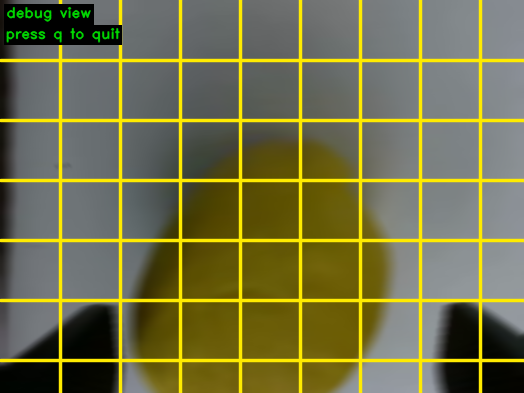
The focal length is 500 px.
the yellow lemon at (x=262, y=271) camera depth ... 122 mm.
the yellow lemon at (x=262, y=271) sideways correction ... Left: 4 mm.
